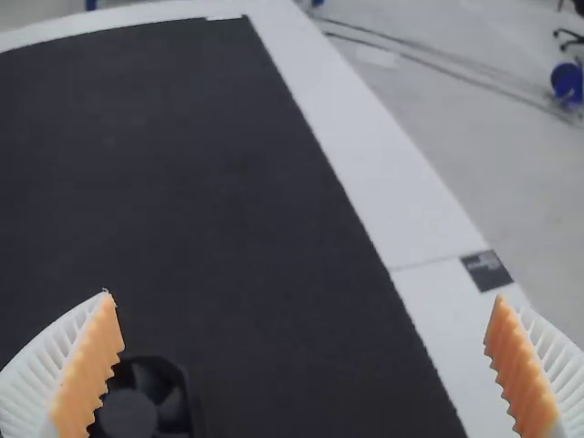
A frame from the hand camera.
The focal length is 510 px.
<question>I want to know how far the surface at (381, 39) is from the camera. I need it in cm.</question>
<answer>I'd estimate 269.3 cm.</answer>
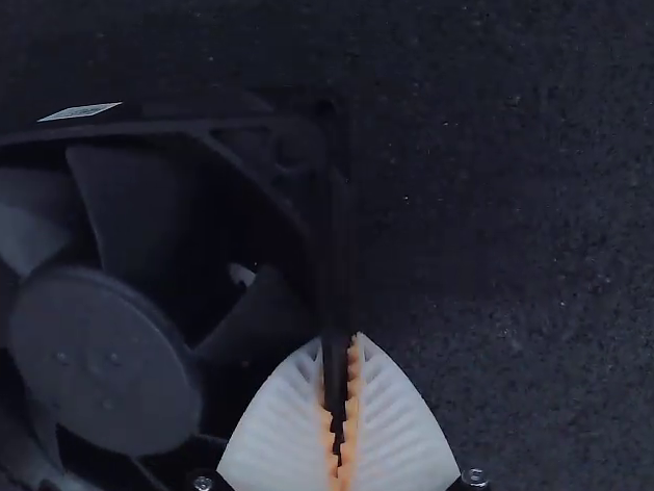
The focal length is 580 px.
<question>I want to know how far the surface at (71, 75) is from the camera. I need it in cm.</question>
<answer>I'd estimate 10.7 cm.</answer>
